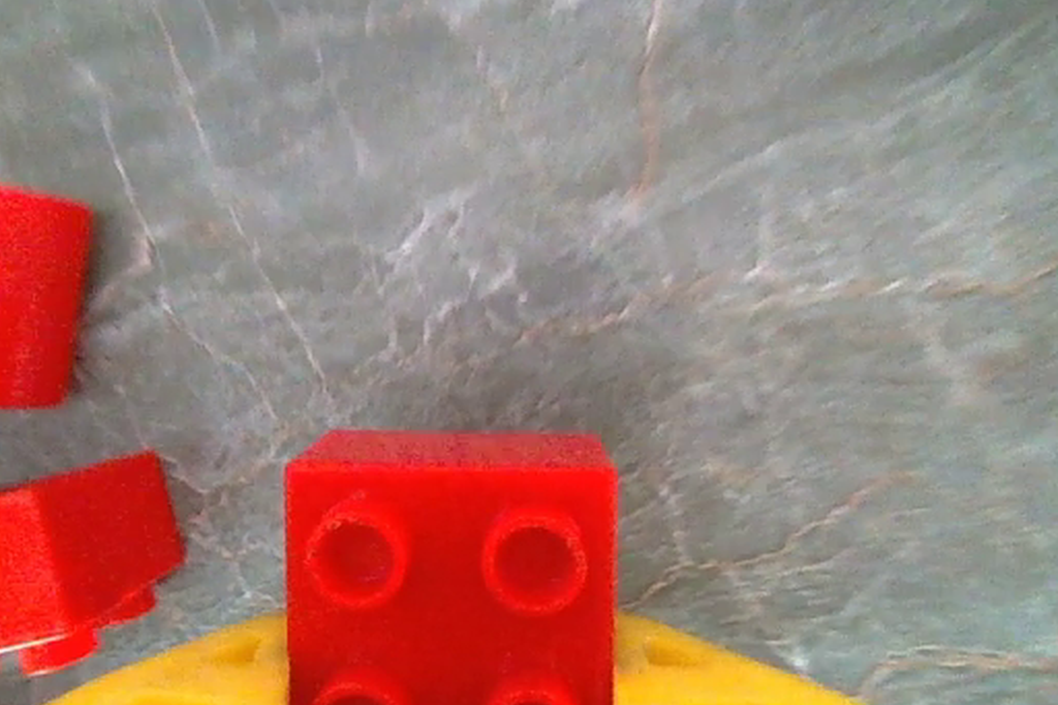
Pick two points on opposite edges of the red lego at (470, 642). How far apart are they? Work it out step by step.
Physical span ≈ 3.0 cm
Endpoints: (290, 642), (610, 642)
Span in the image = 610 − 290 = 320 px
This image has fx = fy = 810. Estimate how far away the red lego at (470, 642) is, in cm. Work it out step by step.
Distance from the camera = focal length × physical span / span in the image = 810 × 3.0 / 320 = 7.6 cm
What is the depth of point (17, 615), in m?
0.100
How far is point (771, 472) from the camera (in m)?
0.118
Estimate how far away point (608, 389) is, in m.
0.120
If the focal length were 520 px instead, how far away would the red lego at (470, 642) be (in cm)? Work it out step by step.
Distance from the camera = focal length × physical span / span in the image = 520 × 3.0 / 320 = 4.9 cm
